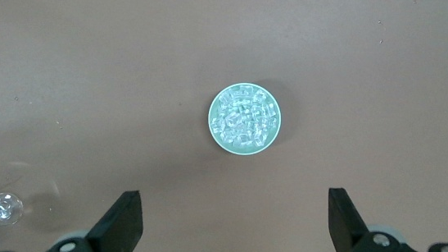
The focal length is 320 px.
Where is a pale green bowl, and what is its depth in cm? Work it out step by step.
Location: (253, 149)
Opposite edges: (208, 119), (281, 119)
Span in pixels = 281 - 208 = 73 px
True span ≈ 13.7 cm
Depth = focal length * true span / span in pixels = 320 * 13.7 / 73 = 60.1 cm
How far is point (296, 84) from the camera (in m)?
0.639
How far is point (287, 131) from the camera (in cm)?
64.3
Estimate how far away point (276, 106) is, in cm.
59.6
